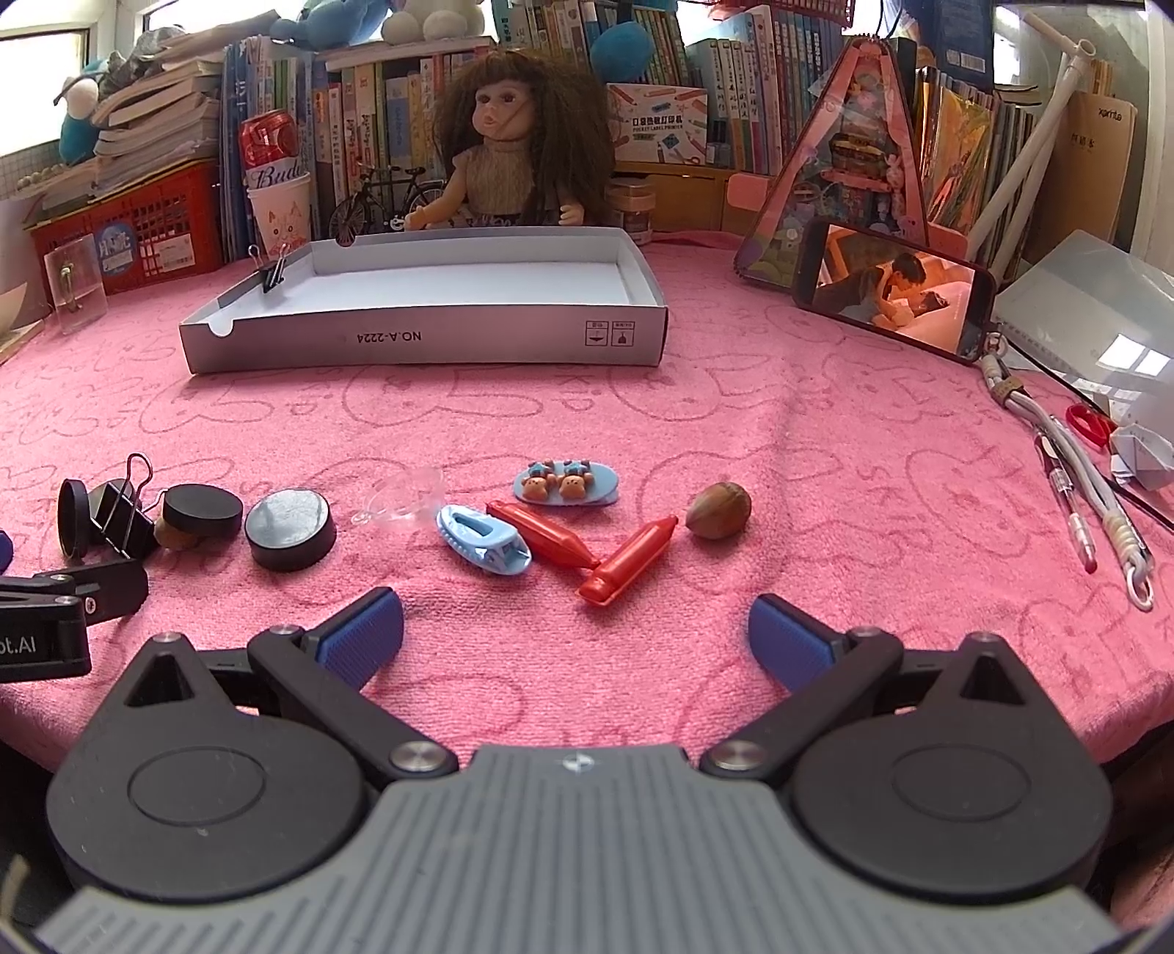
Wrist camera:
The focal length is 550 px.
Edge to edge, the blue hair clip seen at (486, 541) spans 1.6 cm.
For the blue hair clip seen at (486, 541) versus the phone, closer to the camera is the blue hair clip.
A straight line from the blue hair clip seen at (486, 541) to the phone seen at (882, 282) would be 38.0 cm long.
